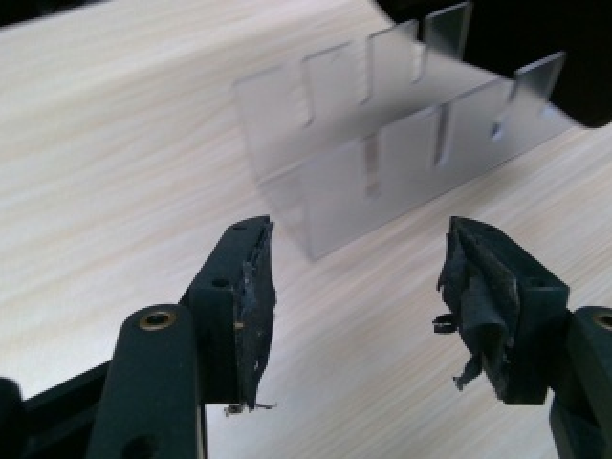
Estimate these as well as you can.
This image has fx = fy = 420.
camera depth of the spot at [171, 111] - 30 centimeters
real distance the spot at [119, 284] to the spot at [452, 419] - 17 centimeters
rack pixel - [398, 161]
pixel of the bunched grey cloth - No bunched grey cloth visible
